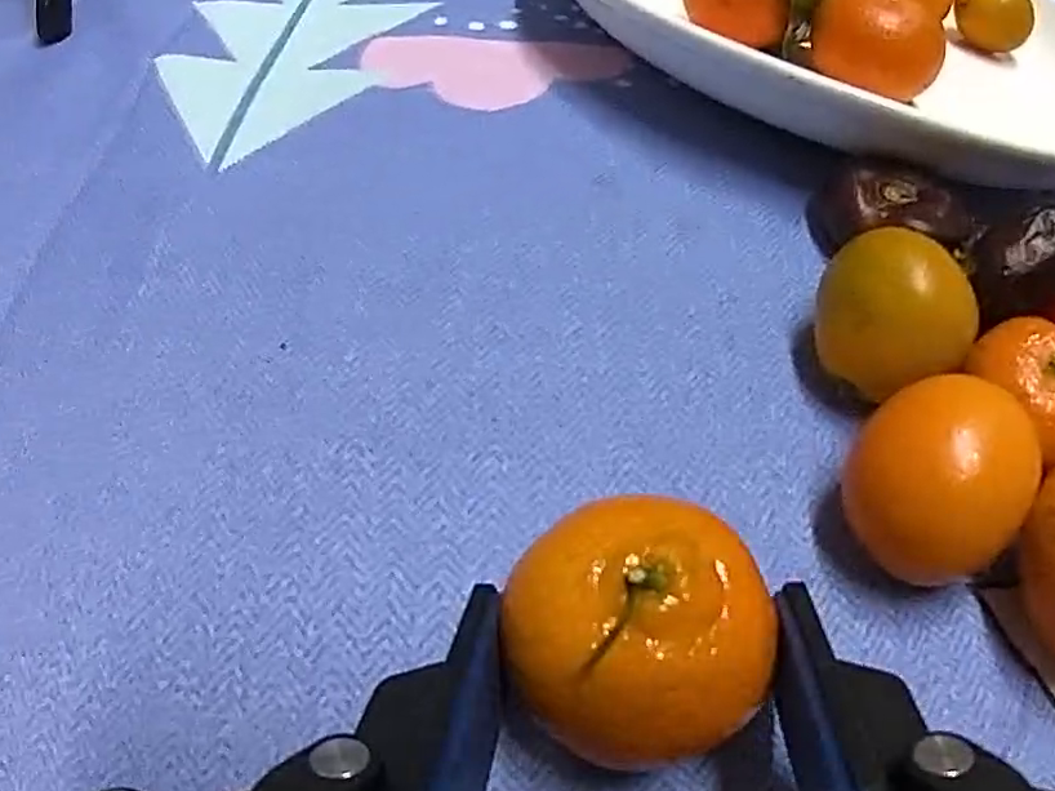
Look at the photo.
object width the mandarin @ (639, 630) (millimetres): 38
